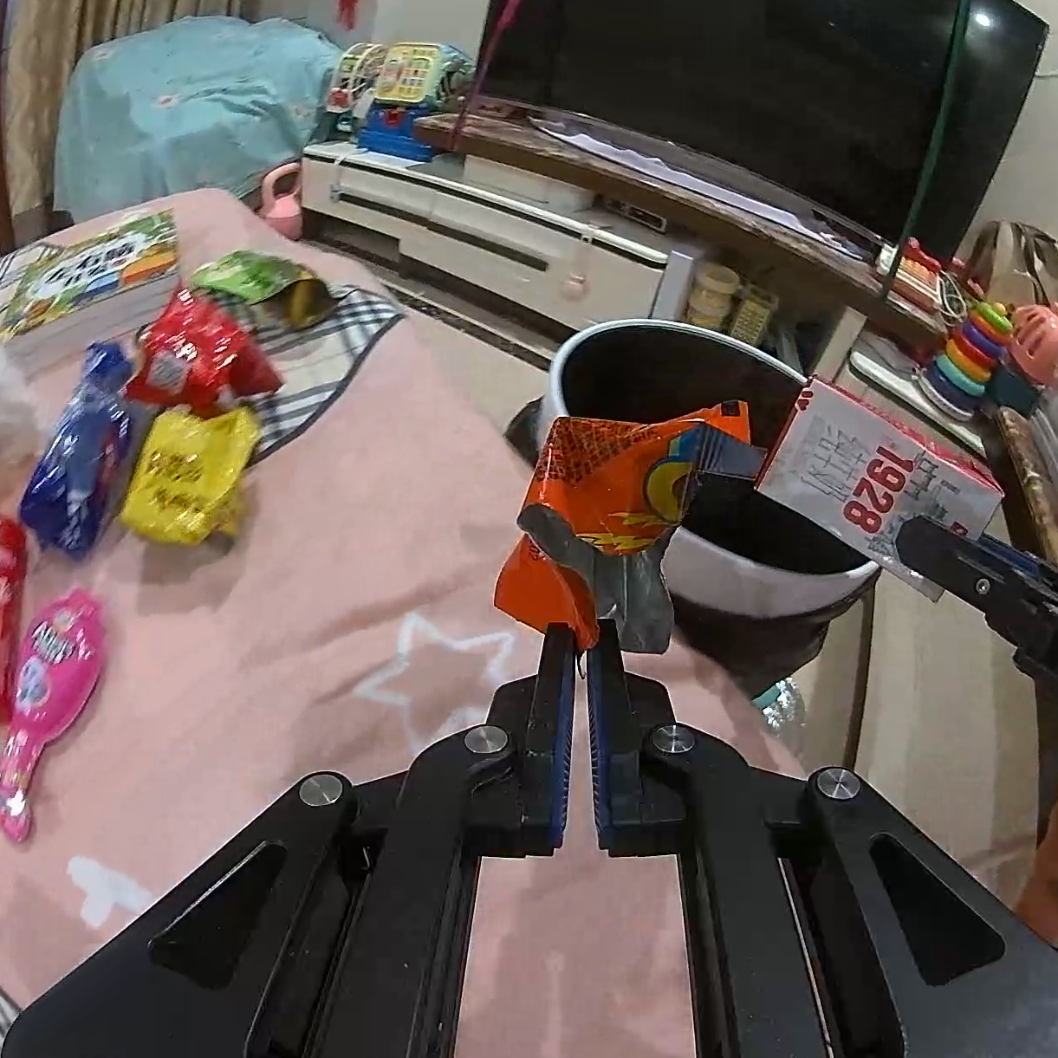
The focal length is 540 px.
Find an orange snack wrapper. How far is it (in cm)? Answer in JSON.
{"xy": [613, 507], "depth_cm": 11.8}
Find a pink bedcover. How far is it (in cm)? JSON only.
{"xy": [321, 573], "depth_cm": 19.1}
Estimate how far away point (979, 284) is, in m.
0.855
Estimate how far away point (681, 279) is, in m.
0.988
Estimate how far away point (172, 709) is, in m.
0.138
